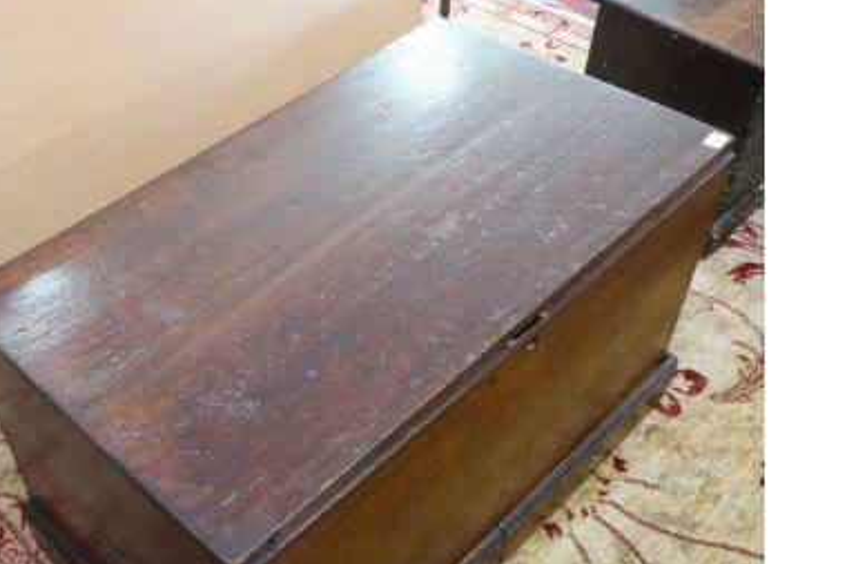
Prompt: Say the depth of the chest lid at column 330, row 270. Report lengths in feet. No need to be exact. Just the number.
Response: 6

